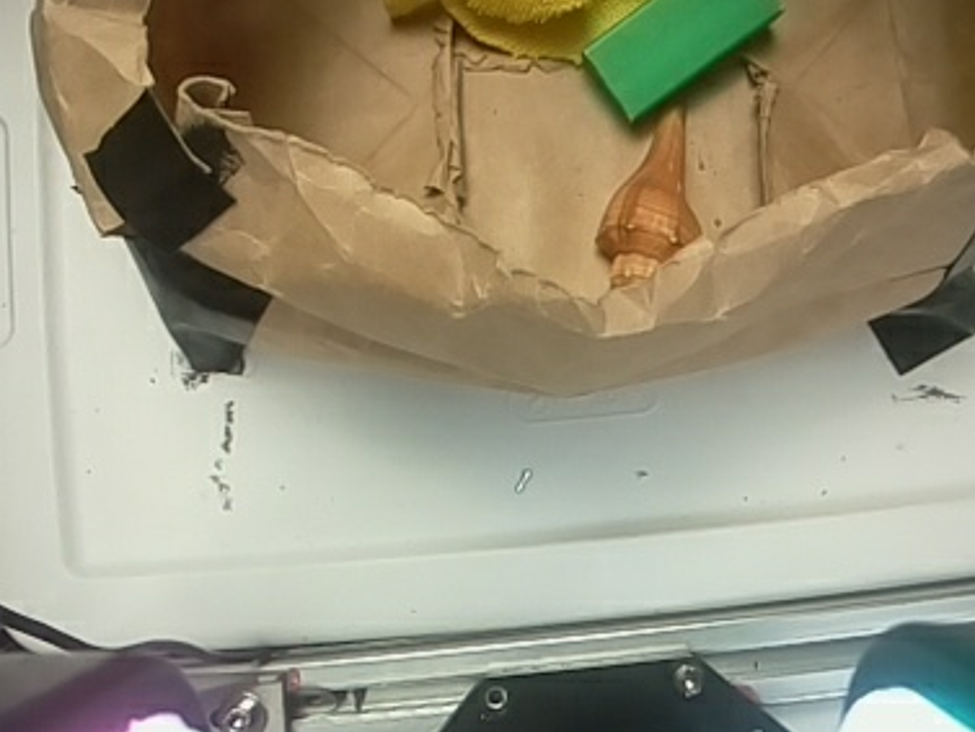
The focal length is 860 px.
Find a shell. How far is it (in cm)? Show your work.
Position in the image: (650, 203)
Edges: (624, 182), (700, 227)
Size in pixels = √((700 - 624)² + (227 - 182)²) = 88 px
Actual size ≈ 2.8 cm
Distance from the camera = focal length · actual size / size in pixels = 860 · 2.8 / 88 = 27.4 cm
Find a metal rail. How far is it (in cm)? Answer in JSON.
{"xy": [748, 640], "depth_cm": 27.5}
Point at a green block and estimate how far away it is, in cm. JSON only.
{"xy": [681, 29], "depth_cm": 27.4}
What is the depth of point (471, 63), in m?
0.291
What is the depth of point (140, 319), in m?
0.289
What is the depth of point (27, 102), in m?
0.299
